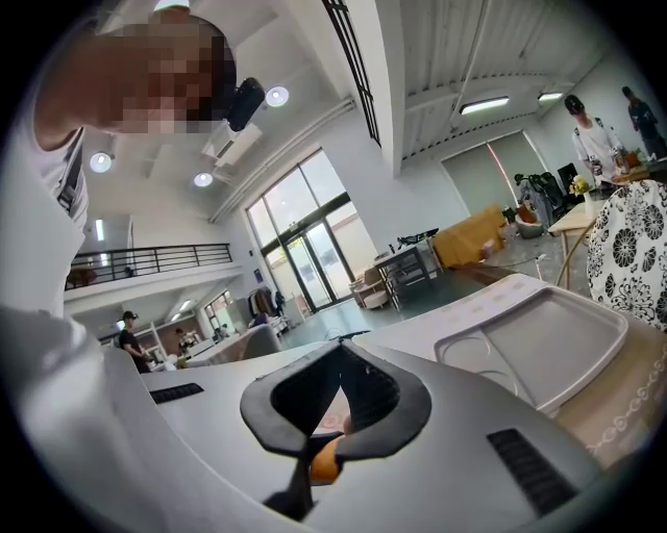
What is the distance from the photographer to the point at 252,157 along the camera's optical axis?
145.77 inches

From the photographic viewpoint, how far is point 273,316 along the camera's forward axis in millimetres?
3928

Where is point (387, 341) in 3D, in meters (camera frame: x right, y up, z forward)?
(0.142, -0.222, 0.418)

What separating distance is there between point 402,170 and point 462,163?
1374mm

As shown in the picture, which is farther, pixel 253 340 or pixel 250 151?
pixel 250 151

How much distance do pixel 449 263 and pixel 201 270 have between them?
19.678 feet

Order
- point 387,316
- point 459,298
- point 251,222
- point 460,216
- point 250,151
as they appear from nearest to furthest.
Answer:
point 459,298
point 387,316
point 460,216
point 250,151
point 251,222

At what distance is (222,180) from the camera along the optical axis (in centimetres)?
372.0

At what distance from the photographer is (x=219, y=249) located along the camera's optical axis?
4.370 metres

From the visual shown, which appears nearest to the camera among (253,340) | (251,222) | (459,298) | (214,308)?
(253,340)

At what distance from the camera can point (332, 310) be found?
3.646 metres

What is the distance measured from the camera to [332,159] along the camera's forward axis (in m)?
3.395

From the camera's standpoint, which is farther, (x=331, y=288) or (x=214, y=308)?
(x=214, y=308)

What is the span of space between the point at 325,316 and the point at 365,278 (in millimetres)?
1295

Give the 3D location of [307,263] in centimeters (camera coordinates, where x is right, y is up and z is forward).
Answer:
(-80.6, 3.4, 421.3)

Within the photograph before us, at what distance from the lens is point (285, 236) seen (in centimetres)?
427.7

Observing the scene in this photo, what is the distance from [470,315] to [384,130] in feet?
8.466

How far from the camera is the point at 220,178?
3.596 m

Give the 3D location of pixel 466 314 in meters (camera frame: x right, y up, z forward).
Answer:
(0.325, -0.126, 0.325)

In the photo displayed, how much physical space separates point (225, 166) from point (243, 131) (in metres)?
1.463

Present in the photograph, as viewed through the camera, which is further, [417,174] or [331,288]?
[331,288]

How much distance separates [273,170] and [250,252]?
2.487 m

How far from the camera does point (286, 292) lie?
4.509 metres
